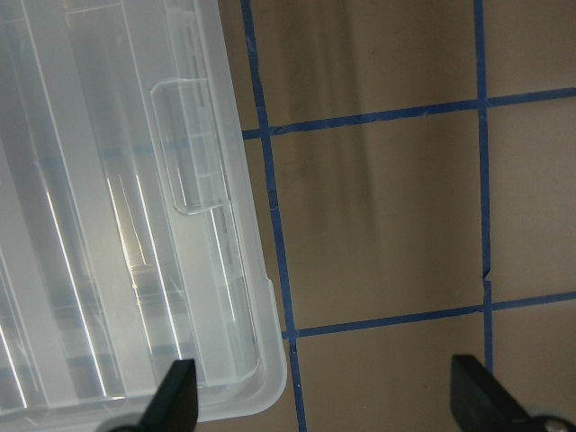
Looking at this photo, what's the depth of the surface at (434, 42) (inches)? 17.2 in
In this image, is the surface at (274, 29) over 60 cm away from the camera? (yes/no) no
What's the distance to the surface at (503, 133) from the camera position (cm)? 45.9 cm
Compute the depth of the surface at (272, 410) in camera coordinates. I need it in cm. 51.9 cm
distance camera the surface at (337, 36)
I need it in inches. 17.0 in
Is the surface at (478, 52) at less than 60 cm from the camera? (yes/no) yes
